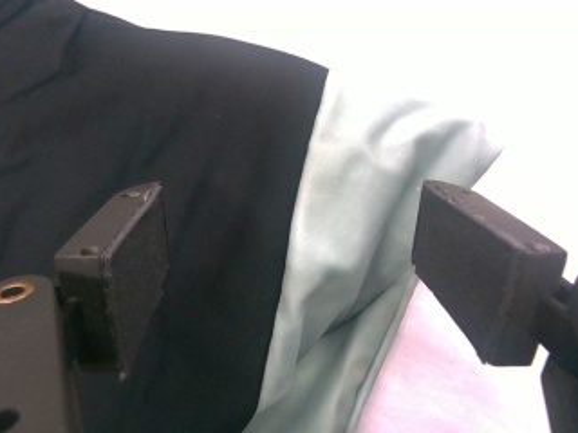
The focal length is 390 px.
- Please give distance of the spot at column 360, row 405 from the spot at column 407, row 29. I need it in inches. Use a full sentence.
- The spot at column 360, row 405 and the spot at column 407, row 29 sit about 6.7 in from each other.
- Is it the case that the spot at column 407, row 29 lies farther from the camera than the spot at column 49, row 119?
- Yep.
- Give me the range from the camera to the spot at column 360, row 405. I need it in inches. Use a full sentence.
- The spot at column 360, row 405 lies at roughly 4.9 in from the camera.
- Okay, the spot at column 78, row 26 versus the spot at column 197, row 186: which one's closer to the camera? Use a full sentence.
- The nearer to the camera, of the spot at column 78, row 26 and the spot at column 197, row 186, is the spot at column 197, row 186.
